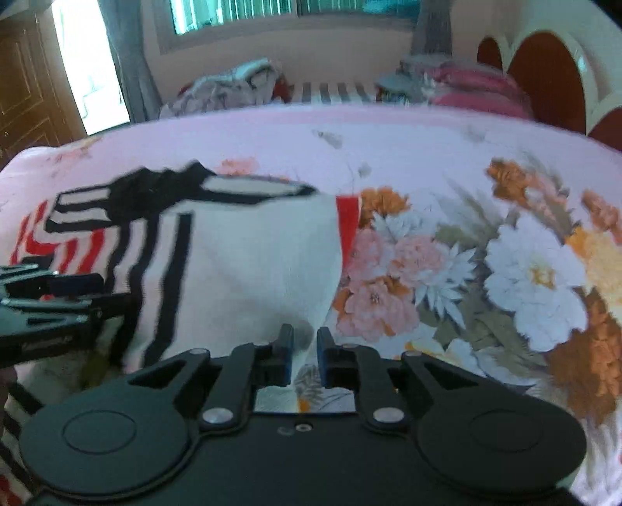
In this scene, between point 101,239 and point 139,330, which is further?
point 101,239

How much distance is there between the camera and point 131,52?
1221 mm

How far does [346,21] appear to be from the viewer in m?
1.27

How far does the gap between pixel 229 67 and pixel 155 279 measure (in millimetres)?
1806

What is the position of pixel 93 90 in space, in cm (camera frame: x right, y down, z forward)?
(-283.1, -228.0, 246.3)

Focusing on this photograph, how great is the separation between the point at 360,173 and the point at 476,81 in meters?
0.88

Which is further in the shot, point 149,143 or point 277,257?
point 149,143

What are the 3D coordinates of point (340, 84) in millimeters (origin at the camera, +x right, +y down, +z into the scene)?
(182, -1085, 1499)

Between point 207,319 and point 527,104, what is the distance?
1.26 m

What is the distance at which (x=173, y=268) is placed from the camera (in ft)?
0.72

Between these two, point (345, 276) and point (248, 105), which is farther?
point (248, 105)

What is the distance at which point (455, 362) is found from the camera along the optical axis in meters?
0.17

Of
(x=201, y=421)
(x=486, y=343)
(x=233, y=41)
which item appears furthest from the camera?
(x=233, y=41)

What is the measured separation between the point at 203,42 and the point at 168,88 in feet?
1.32

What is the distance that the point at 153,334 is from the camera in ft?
0.61

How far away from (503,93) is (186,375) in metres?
1.19

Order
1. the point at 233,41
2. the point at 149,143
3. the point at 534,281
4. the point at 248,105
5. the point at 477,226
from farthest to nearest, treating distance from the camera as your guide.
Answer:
1. the point at 233,41
2. the point at 248,105
3. the point at 149,143
4. the point at 477,226
5. the point at 534,281

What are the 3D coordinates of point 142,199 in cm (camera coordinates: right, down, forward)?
(-20.2, -8.0, 30.1)

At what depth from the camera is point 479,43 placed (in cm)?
119.8

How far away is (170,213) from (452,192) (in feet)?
0.99

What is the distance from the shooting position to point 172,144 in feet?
1.30

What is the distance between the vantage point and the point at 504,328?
0.586 ft

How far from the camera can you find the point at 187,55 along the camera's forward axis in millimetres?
1382
